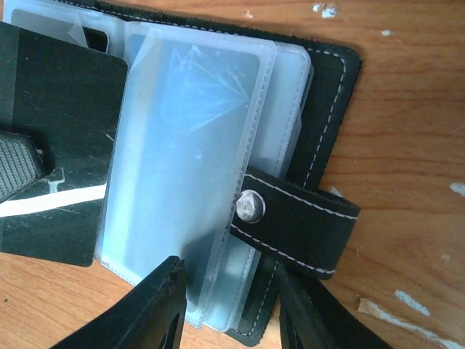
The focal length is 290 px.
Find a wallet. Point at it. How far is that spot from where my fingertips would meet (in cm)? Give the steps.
Where the fingertips would meet: at (236, 270), depth ≈ 9.6 cm
Wallet: at (183, 132), depth ≈ 9.2 cm
Forward = object depth - fingertip depth = 9.2 - 9.6 = -0.4 cm
Right of the fingertips ≈ -1.7 cm
Down from the fingertips ≈ -4.6 cm
Straight-line distance = √(forward² + right² + down²) = √((-0.4)² + (-1.7)² + (-4.6)²) = 4.9 cm
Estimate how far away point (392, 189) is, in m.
0.082
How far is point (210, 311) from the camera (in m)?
0.099
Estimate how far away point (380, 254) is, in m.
0.085
